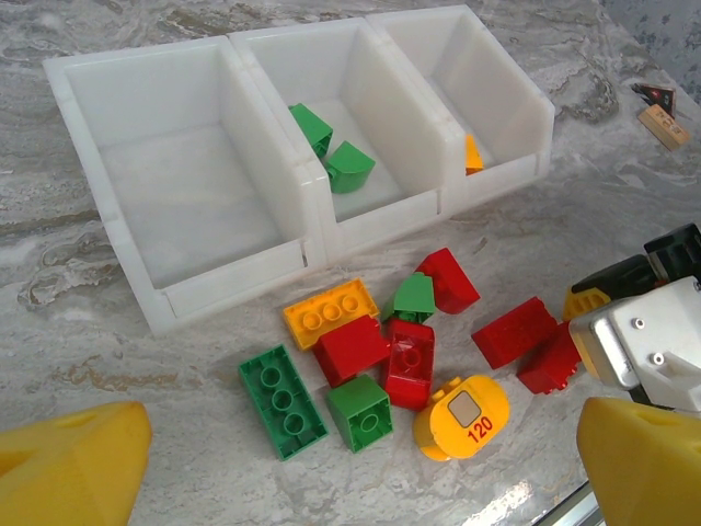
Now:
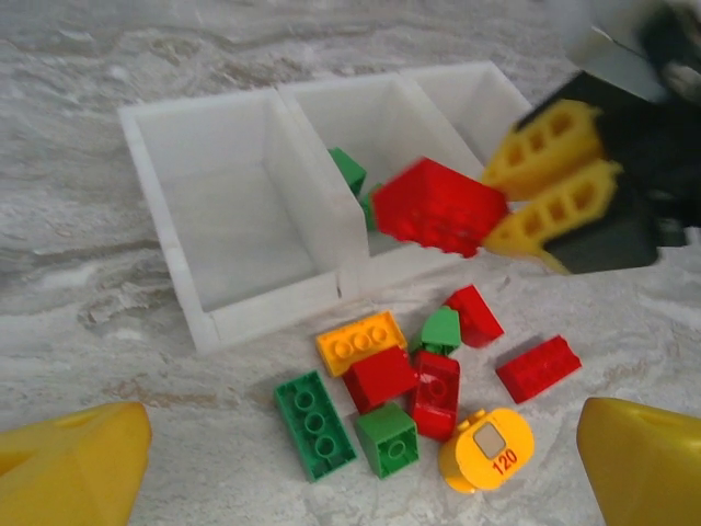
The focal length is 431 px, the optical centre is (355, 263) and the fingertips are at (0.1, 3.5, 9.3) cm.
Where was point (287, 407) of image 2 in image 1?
[253, 385]
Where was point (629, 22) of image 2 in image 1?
out of view
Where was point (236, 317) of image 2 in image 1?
[192, 292]
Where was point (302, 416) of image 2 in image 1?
[270, 393]
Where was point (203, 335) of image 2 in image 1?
[156, 313]
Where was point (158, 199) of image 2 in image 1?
[95, 166]
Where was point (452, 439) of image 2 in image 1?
[427, 409]
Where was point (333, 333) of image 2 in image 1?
[301, 304]
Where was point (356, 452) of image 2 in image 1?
[327, 427]
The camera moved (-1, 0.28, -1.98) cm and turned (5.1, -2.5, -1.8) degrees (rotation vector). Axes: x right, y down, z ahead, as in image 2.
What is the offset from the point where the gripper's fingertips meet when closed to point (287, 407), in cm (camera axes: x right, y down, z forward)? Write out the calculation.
In image 1: (253, 385)
Lens distortion: small
Without the rotation = (253, 385) rotated by (-5.1, 2.5, 1.8) degrees = (266, 423)
Parallax in x = 266 - 287 = -21 px
Pixels from centre = 266 - 355 = -89 px
Depth = (focal length · move right - pixels from centre · move ahead) / parallax = (431 · (-1) - (-89) · (-1.98)) / (-21) = (-431 - 176.22) / (-21) = -607.22 / (-21) = 28.9 cm
Right of the camera = (x - centre x) · depth / focal length = (287 - 355) · 28.9 / 431 = -4.6 cm
Down from the camera = (y - centre y) · depth / focal length = (407 - 263) · 28.9 / 431 = 9.7 cm
Offset = (right, down, depth) - fingertips = (-4.6, 9.7, 28.9) - (0.1, 3.5, 9.3) = (-4.7, 6.2, 19.6) cm
Would the fingertips close on that exact spot? no
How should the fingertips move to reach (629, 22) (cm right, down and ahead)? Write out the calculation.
In image 1: out of view, so can't triangulate
Depth ≈ 9.4 cm
Right of the camera ≈ 6.1 cm
Down from the camera ≈ -5.4 cm
Offset = (right, down, depth) - fingertips = (6.1, -5.4, 9.4) - (0.1, 3.5, 9.3) = (6.0, -8.9, 0.1) cm
Would the fingertips close on that exact spot? no
